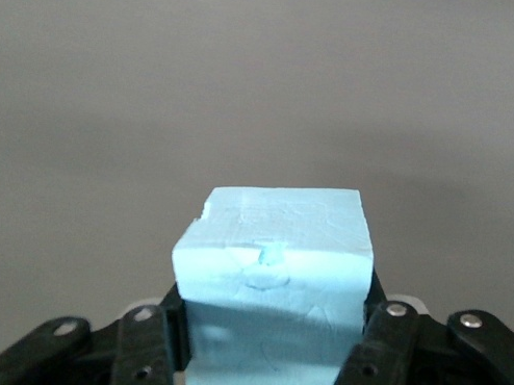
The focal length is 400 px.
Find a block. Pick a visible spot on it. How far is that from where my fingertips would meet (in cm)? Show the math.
Where the fingertips would meet: pixel (282, 292), depth ≈ 16.4 cm
Block: pixel (274, 264), depth ≈ 11.5 cm
Forward = object depth - fingertip depth = 11.5 - 16.4 = -4.9 cm
Right of the fingertips ≈ 0.1 cm
Down from the fingertips ≈ -2.6 cm
Straight-line distance = √(forward² + right² + down²) = √((-4.9)² + 0.1² + (-2.6)²) = 5.5 cm
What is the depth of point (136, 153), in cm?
47.0
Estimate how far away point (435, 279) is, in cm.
50.7
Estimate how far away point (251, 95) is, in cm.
44.9
